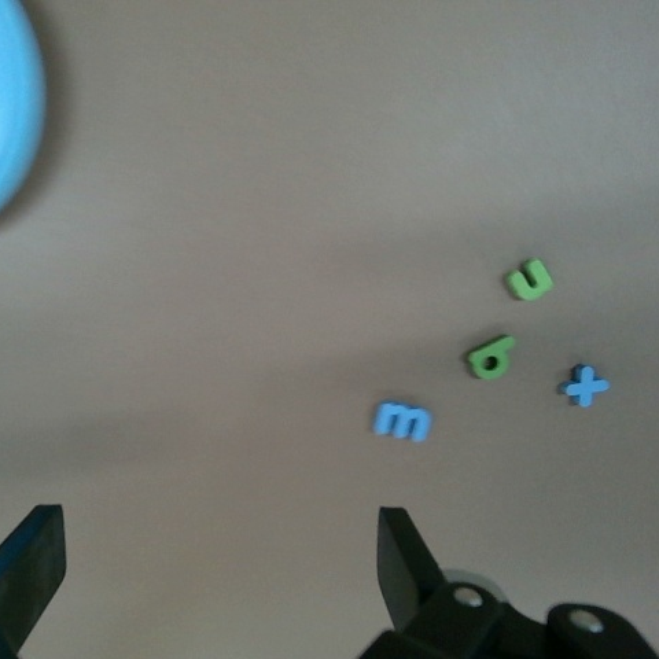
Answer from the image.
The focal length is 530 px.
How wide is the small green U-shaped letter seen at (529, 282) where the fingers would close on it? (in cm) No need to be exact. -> Around 3 centimeters.
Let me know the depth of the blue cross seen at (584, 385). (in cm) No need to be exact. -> Around 37 centimeters.
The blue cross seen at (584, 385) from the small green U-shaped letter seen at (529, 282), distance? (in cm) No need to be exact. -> Around 8 centimeters.
